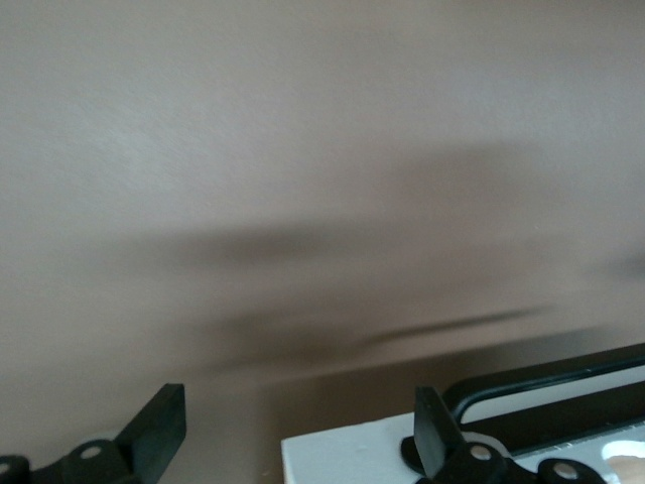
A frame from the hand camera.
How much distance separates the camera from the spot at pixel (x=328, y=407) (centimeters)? 34 cm
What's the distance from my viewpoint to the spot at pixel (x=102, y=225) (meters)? 0.27 m
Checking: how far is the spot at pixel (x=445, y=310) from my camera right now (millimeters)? 359 mm
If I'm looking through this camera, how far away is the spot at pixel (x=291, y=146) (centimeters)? 30 cm
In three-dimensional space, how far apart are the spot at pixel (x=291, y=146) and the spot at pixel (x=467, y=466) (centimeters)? 25 cm
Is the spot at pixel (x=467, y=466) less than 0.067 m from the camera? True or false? false
